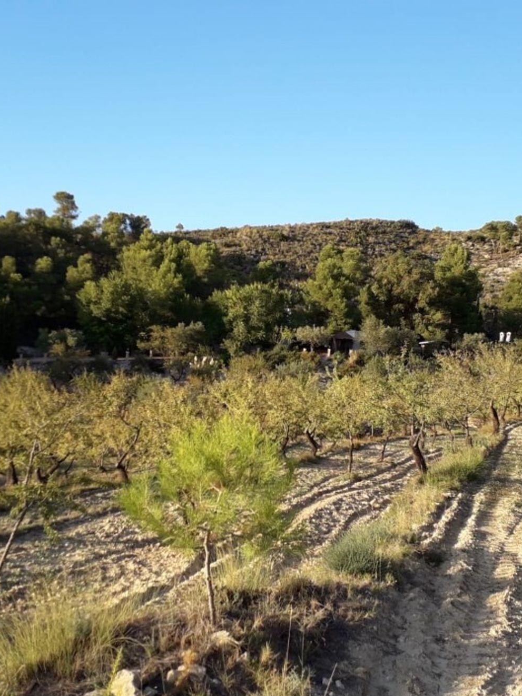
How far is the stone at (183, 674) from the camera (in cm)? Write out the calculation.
Endpoints: (165, 679), (205, 669)
Actual span ≈ 31.8 cm
Span in pixels = √((205 - 165)² + (679 - 669)²) = 41 px
Focal length ≈ 590 px
Depth = focal length × actual span / span in pixels = 590 × 31.8 / 41 = 457.6 cm
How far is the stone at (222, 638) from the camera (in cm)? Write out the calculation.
Endpoints: (209, 640), (239, 644)
Actual span ≈ 26.2 cm
Span in pixels = √((239 - 209)² + (644 - 640)²) = 30 px
Depth = focal length × actual span / span in pixels = 590 × 26.2 / 30 = 515.3 cm
